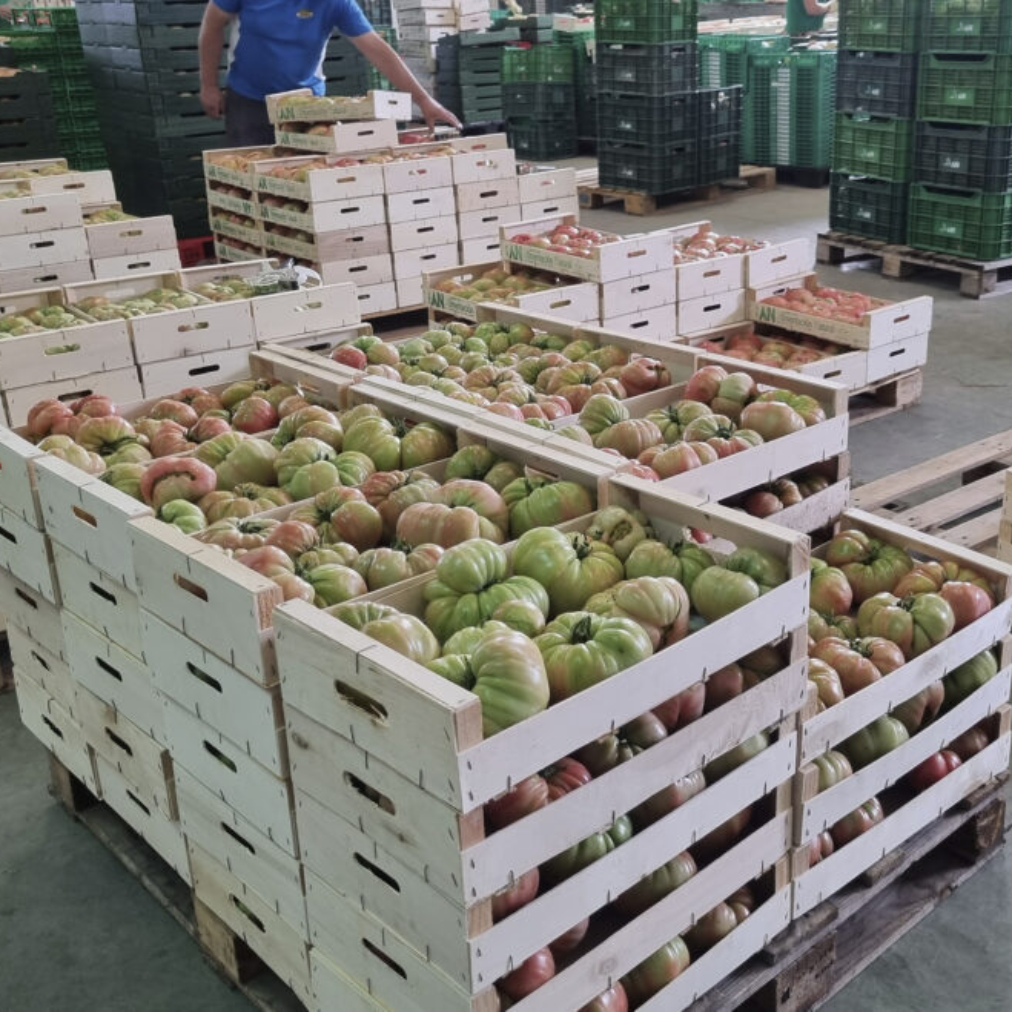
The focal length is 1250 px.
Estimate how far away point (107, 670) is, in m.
2.99
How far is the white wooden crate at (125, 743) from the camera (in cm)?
309.2
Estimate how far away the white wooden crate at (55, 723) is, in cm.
346.9
